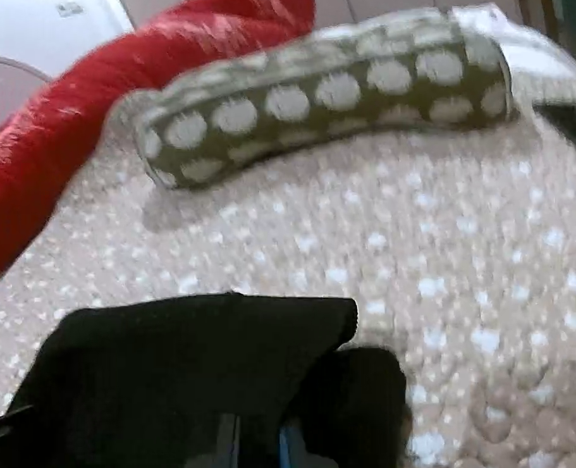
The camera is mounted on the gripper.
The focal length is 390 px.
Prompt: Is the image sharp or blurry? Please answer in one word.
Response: Blurry

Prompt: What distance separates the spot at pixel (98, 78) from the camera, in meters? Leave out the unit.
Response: 0.592

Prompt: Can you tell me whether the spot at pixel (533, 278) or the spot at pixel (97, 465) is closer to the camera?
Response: spot at pixel (97, 465)

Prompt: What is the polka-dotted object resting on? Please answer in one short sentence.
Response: It is resting on a pale, speckled surface.

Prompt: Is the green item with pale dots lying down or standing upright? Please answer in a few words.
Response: It is lying down.

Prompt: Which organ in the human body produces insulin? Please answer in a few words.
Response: The pancreas

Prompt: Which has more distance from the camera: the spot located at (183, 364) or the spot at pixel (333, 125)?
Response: spot at pixel (333, 125)

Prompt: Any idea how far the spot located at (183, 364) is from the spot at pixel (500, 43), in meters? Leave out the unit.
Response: 0.924

